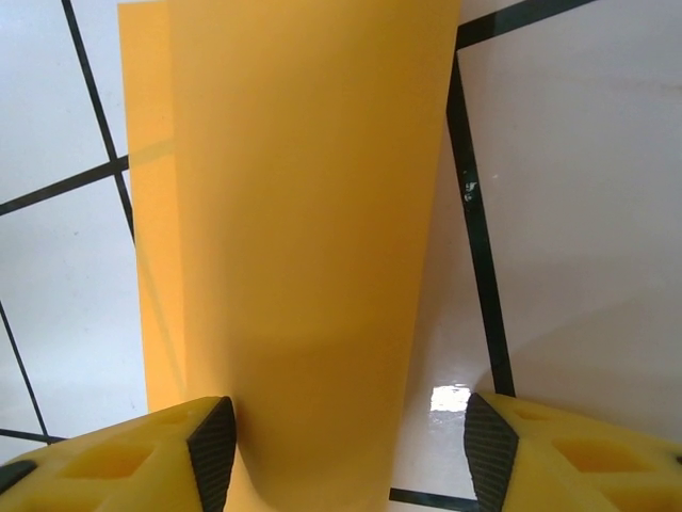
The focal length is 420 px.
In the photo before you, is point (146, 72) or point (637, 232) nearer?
point (637, 232)

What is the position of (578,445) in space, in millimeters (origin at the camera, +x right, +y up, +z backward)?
(39, -31, -69)

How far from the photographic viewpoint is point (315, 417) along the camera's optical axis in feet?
0.32

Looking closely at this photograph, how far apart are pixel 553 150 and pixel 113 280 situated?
133 mm

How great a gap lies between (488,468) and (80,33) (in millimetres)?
150

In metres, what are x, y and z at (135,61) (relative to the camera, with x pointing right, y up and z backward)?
(-0.055, 0.053, -0.111)

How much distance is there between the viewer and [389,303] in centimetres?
8.9

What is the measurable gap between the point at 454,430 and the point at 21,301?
6.83 inches

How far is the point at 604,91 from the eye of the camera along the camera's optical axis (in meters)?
0.07

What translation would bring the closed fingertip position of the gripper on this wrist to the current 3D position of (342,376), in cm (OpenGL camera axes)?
(-0.2, 0.9, -0.1)

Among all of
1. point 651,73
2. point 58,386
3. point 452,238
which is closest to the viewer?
point 651,73

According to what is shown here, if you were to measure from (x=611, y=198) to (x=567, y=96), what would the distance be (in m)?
0.02

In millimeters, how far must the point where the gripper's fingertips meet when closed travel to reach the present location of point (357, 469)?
20

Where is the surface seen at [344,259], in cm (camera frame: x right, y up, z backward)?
(0.1, 0.0, -8.5)

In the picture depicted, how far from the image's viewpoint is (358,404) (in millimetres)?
97

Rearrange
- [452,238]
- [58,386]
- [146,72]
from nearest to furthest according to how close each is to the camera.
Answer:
[452,238] < [146,72] < [58,386]

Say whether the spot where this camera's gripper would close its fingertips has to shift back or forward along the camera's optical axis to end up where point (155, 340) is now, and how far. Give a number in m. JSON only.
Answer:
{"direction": "forward", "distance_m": 0.043}

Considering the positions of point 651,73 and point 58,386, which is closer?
point 651,73

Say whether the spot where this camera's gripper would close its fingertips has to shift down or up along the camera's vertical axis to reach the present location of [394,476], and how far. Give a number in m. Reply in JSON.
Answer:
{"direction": "down", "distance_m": 0.020}

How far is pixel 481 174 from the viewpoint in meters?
0.08

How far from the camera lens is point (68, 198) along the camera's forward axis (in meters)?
0.14

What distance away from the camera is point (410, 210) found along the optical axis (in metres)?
0.08

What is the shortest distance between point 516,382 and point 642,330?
0.03 m

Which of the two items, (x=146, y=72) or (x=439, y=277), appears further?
(x=146, y=72)

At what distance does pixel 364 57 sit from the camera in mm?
73

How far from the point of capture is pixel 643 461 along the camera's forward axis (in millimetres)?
61
